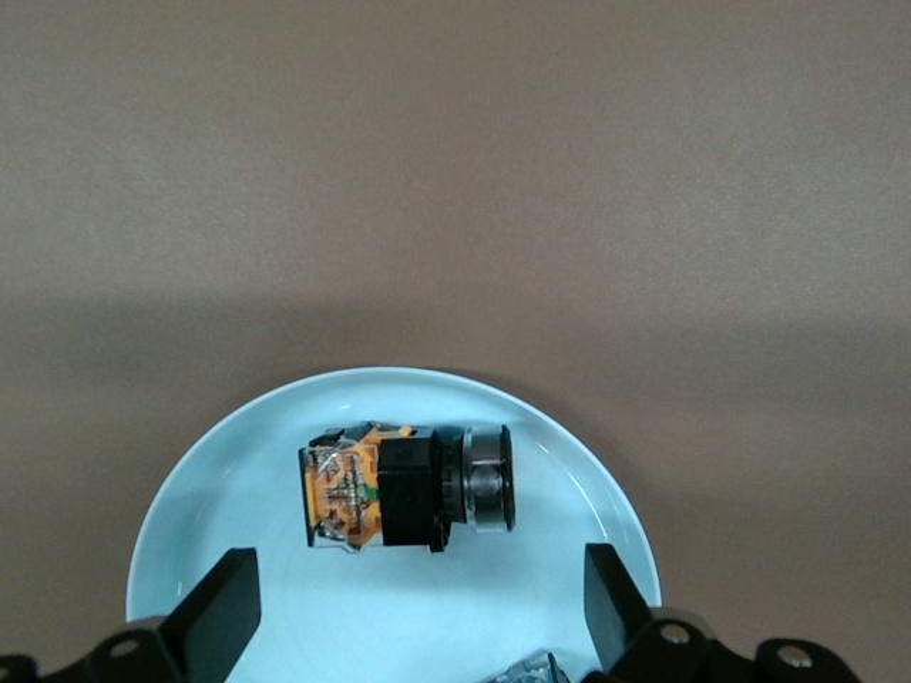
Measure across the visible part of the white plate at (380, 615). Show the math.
Actual span ≈ 17.0 cm
Edge pixels: (144, 525), (639, 525)
Apparent span = 639 − 144 = 495 px
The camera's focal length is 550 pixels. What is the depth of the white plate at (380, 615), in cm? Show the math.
Depth = focal length × actual span ÷ apparent span = 550 × 17.0 ÷ 495 = 18.9 cm
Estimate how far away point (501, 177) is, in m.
0.19
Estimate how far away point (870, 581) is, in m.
0.20
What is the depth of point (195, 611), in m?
0.12
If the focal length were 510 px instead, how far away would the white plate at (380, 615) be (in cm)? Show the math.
Depth = focal length × actual span ÷ apparent span = 510 × 17.0 ÷ 495 = 17.5 cm
